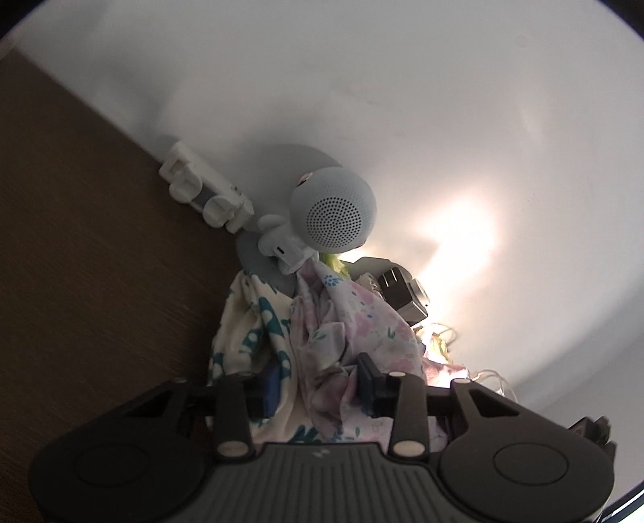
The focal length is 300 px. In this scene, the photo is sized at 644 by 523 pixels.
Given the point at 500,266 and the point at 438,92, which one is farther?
the point at 500,266

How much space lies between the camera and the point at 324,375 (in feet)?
0.468

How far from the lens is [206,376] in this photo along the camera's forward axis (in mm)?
169

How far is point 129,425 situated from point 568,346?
3.075 feet

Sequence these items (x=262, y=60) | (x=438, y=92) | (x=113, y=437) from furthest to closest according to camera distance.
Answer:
(x=438, y=92), (x=262, y=60), (x=113, y=437)

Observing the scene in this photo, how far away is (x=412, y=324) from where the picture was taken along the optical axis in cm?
36.6

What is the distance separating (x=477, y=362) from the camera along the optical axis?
0.574m

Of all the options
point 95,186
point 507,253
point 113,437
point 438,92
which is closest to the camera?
point 113,437

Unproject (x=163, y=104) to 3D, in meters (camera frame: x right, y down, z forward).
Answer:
(-0.159, -0.182, 0.219)

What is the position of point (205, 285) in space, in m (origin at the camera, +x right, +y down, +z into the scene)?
(-0.091, -0.003, 0.214)

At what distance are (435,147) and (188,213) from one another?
260mm

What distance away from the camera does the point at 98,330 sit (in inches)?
4.84

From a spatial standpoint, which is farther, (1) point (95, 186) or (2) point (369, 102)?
(2) point (369, 102)

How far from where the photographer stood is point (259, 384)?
0.100 m

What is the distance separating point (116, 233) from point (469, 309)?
489 millimetres

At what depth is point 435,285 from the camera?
41.2 cm

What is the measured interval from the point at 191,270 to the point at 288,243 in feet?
0.316

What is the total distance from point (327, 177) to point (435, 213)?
6.15 inches

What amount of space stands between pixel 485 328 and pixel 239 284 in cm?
47.3

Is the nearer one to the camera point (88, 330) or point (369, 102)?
point (88, 330)

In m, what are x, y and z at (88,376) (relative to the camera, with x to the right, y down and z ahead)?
(-0.115, 0.042, 0.106)

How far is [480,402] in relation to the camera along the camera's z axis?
0.080 meters

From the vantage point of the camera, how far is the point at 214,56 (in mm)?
198
